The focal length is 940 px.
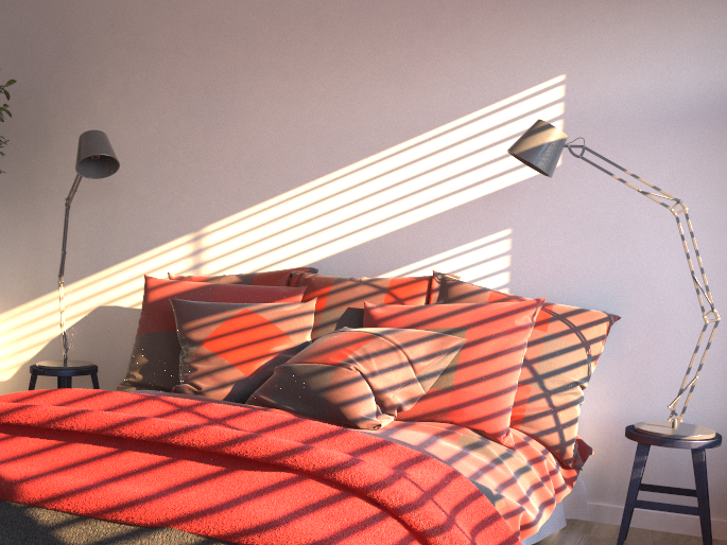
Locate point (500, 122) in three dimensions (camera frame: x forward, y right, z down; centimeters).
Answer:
(411, 59, -64)

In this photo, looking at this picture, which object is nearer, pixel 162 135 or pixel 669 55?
pixel 669 55

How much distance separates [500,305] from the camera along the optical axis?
141 inches

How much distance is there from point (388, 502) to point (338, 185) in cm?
244

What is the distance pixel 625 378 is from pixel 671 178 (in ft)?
2.71

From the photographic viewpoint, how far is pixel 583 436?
13.1ft

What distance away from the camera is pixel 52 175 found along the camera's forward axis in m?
5.03

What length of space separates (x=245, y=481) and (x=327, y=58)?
263 centimetres

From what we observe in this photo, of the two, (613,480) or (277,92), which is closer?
(613,480)

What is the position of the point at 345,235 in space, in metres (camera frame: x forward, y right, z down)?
(4.38, -0.08, -0.17)

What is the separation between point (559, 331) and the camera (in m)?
3.70

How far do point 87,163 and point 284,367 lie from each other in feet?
5.03

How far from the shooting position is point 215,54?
4.64 m

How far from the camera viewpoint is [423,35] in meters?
4.24

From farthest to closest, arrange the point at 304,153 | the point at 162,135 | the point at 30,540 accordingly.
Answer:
the point at 162,135
the point at 304,153
the point at 30,540

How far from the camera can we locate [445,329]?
11.6ft

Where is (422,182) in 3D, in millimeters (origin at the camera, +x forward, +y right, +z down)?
(4239, 263, -397)

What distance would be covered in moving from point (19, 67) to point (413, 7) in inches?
88.5

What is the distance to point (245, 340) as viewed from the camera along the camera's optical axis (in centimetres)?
369

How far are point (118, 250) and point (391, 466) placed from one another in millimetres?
2846

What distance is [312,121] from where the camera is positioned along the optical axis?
14.6ft

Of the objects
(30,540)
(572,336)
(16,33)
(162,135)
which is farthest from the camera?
(16,33)

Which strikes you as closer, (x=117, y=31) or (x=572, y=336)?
(x=572, y=336)
